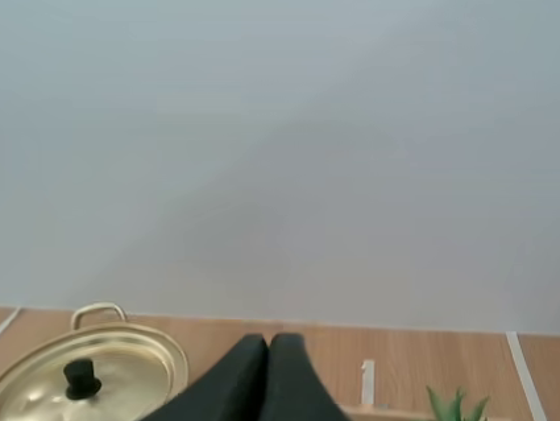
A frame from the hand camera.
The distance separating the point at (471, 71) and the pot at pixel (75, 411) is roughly four hundred forty-four millimetres.
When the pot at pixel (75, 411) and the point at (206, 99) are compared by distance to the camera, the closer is the pot at pixel (75, 411).
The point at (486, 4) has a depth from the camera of four hundred twenty-eight millimetres.
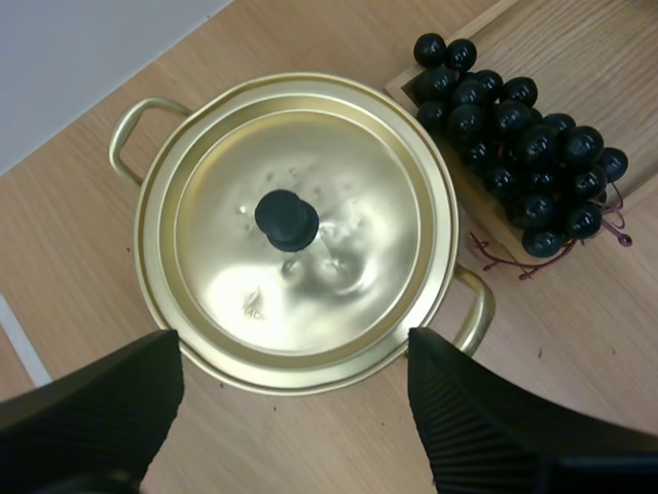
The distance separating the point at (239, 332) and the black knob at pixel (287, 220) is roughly sixty-nine millimetres.
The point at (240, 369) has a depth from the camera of two hundred one millimetres.
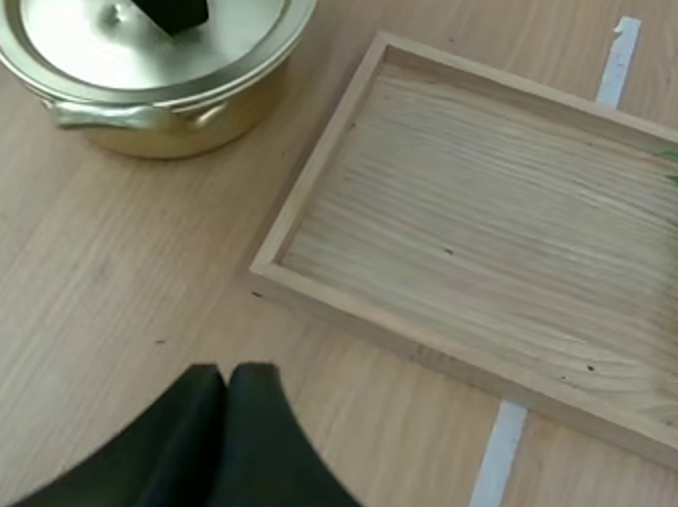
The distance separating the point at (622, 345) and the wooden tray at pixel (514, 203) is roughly eighty-five millimetres.
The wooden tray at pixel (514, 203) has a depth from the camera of three hundred ninety-three millimetres.
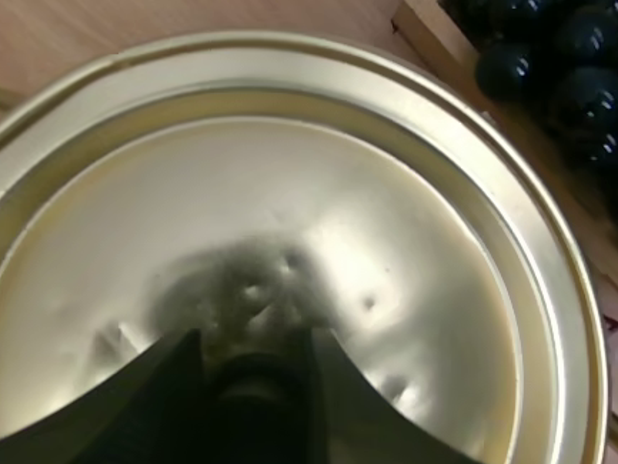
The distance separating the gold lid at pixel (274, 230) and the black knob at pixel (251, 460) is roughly fifty-five millimetres.
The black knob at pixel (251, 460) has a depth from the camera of one hundred thirteen millimetres.
